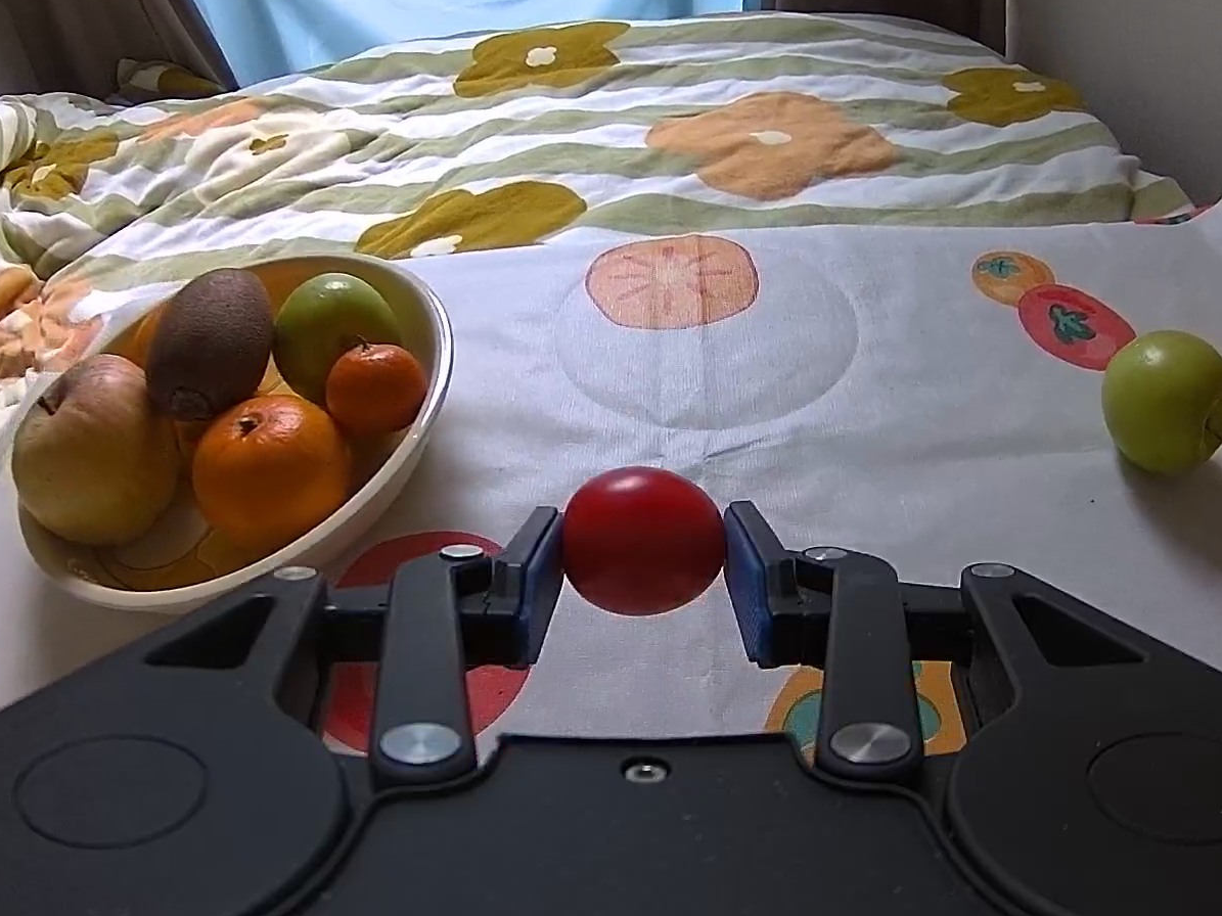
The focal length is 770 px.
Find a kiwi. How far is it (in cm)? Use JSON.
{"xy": [212, 340], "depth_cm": 23.8}
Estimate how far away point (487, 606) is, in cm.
10.4
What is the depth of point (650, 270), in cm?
37.0
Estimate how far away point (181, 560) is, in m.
0.24
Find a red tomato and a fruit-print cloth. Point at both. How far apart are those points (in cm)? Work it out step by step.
Red tomato: at (644, 539), depth ≈ 13.5 cm
Fruit-print cloth: at (900, 392), depth ≈ 29.3 cm
Difference in the image plane ≈ 10.3 cm
Depth difference = 29.3 − 13.5 = 15.8 cm
Distance = √(difference in the image plane² + depth difference²) = √(10.3² + 15.8²) = 18.9 cm
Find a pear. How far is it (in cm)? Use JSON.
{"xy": [93, 452], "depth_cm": 21.1}
